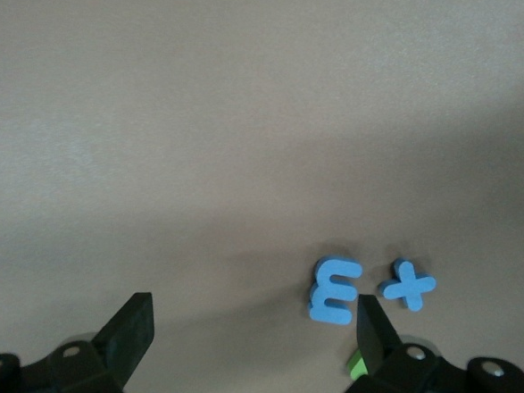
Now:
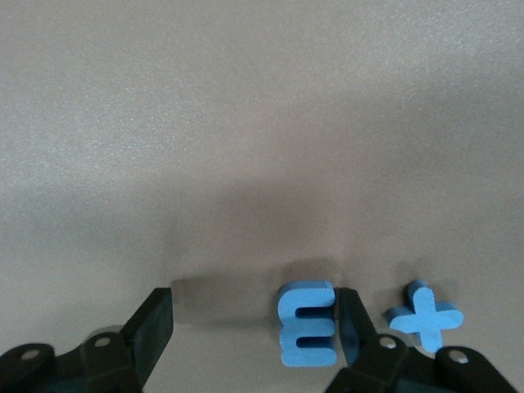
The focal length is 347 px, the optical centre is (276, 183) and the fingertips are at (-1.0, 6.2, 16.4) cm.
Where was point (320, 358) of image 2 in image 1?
[339, 317]
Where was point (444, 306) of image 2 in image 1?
[421, 275]
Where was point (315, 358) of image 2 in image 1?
[335, 316]
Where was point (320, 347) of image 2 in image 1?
[341, 308]
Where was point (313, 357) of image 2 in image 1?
[334, 315]
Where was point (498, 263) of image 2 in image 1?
[460, 242]
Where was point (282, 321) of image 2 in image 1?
[318, 283]
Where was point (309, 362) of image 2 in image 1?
[330, 318]
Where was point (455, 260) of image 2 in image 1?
[429, 242]
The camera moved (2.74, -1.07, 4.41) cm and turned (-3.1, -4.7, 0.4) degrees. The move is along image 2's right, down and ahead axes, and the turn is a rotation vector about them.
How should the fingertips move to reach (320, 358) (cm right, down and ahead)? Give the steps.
Same point in image 1: (339, 317)
Lens distortion: small
With the camera's turn undone = (339, 317) rotated by (3.1, 4.7, -0.4) degrees = (368, 298)
Shift in y = 298 - 358 = -60 px
Pixels from centre = 298 - 183 = 115 px
Depth = (focal length * move down - pixels from centre * move ahead) / shift = (347 * (-1.07) - 115 * 4.41) / (-60) = (-371.29 - 507.15) / (-60) = -878.44 / (-60) = 14.6 cm
Right of the camera = (x - centre x) * depth / focal length = (320 - 276) * 14.6 / 347 = 1.9 cm
Down from the camera = (y - centre y) * depth / focal length = (358 - 183) * 14.6 / 347 = 7.4 cm
Offset = (right, down, depth) - fingertips = (1.9, 7.4, 14.6) - (-1.0, 6.2, 16.4) = (2.9, 1.2, -1.8) cm
Between the fingers? maybe
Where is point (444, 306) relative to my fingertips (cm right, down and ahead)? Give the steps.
Same point in image 1: (421, 275)
Lens distortion: small
With the camera's turn undone = (421, 275) rotated by (3.1, 4.7, -0.4) degrees = (454, 257)
Shift in y = 257 - 306 = -49 px
Pixels from centre = 257 - 183 = 74 px
Depth = (focal length * move down - pixels from centre * move ahead) / shift = (347 * (-1.07) - 74 * 4.41) / (-49) = (-371.29 - 326.34) / (-49) = -697.63 / (-49) = 14.2 cm
Right of the camera = (x - centre x) * depth / focal length = (444 - 276) * 14.2 / 347 = 6.9 cm
Down from the camera = (y - centre y) * depth / focal length = (306 - 183) * 14.2 / 347 = 5.0 cm
Offset = (right, down, depth) - fingertips = (6.9, 5.0, 14.2) - (-1.0, 6.2, 16.4) = (7.9, -1.2, -2.2) cm
Between the fingers? no
